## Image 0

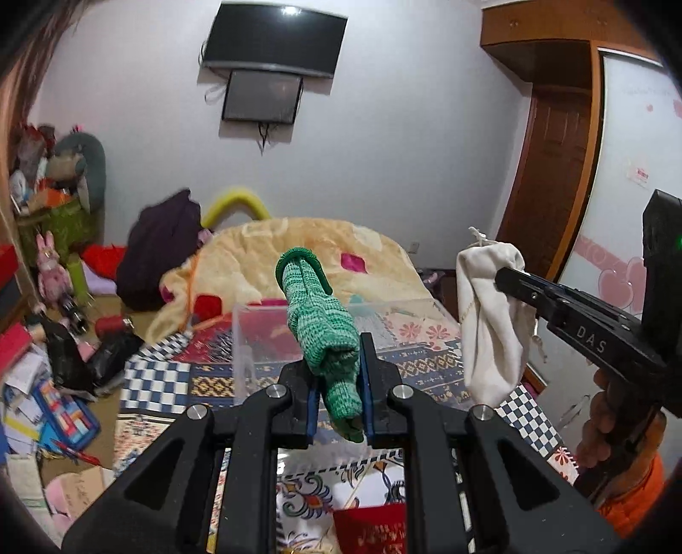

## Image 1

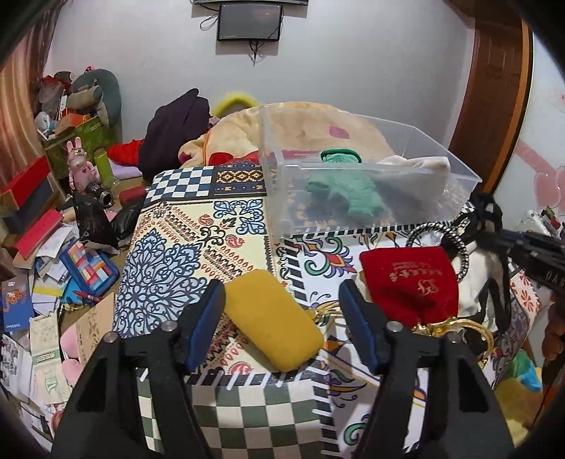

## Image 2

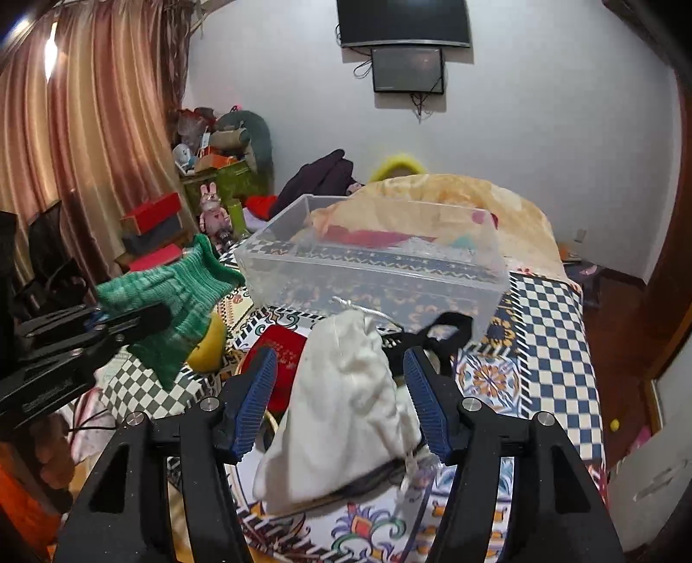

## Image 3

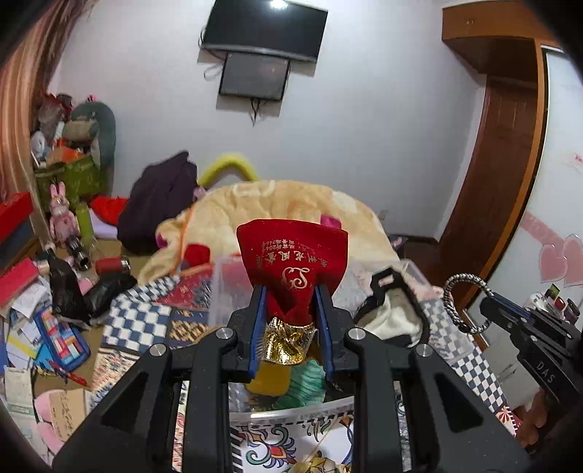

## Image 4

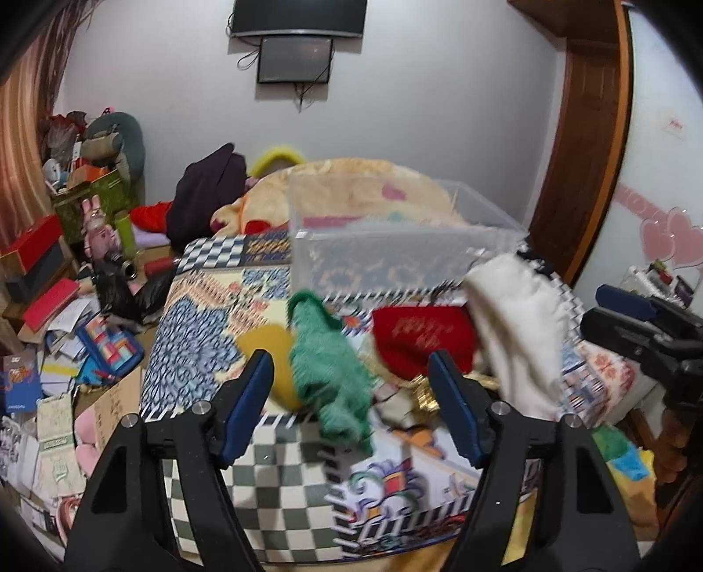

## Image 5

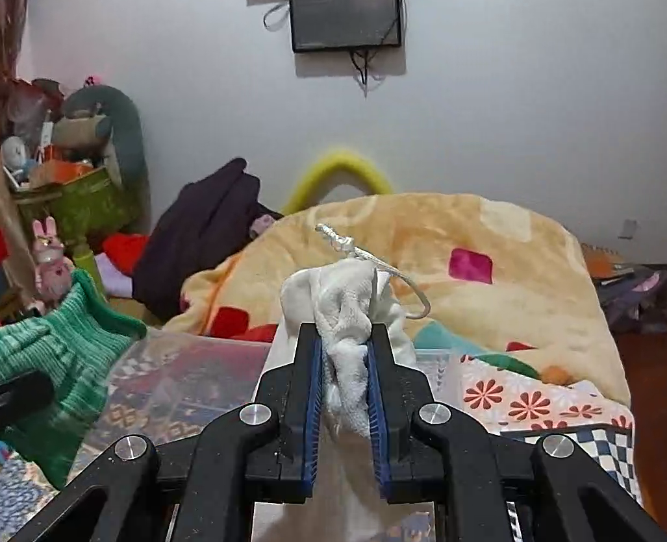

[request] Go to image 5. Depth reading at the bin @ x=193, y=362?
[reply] About 31.6 centimetres.
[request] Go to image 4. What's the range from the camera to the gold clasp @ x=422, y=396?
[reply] About 15.4 centimetres.
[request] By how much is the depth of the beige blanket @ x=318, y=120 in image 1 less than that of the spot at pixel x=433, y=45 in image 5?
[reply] 99.1 centimetres.
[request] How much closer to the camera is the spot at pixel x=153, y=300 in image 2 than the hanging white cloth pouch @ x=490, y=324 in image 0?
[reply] 2.9 centimetres.
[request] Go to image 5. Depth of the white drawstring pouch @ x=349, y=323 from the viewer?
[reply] About 11.0 centimetres.
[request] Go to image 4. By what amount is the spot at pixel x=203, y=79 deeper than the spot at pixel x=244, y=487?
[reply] About 90.0 centimetres.
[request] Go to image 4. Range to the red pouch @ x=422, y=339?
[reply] About 17.2 centimetres.
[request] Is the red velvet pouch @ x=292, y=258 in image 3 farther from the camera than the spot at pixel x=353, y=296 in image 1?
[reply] Yes.
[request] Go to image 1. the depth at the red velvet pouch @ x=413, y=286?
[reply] About 11.5 centimetres.
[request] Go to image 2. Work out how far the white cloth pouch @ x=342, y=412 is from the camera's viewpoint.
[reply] About 12.3 centimetres.
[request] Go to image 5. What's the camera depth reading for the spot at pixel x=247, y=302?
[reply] About 69.9 centimetres.
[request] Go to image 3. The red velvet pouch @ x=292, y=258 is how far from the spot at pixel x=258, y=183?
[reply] About 72.4 centimetres.
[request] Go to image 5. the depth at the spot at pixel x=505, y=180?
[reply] About 145.2 centimetres.
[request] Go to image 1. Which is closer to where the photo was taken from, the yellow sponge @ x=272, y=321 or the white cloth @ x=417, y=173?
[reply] The yellow sponge.
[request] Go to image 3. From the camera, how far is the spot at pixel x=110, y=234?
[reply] About 69.2 centimetres.
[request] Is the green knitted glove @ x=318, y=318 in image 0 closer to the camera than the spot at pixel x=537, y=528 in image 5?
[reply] No.
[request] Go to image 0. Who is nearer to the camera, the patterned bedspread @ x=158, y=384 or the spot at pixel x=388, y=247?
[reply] The patterned bedspread @ x=158, y=384.
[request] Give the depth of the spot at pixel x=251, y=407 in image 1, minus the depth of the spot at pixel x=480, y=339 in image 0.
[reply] -7.6 centimetres.
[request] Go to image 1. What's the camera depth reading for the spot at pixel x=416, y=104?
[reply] About 146.3 centimetres.
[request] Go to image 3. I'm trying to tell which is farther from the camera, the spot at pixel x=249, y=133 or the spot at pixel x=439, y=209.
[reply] The spot at pixel x=439, y=209.
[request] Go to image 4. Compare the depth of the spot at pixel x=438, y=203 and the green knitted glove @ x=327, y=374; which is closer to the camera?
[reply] The green knitted glove @ x=327, y=374.
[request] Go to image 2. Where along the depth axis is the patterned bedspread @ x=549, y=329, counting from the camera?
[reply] About 22.0 centimetres.
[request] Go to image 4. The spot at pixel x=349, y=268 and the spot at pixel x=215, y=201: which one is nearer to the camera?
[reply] The spot at pixel x=349, y=268.
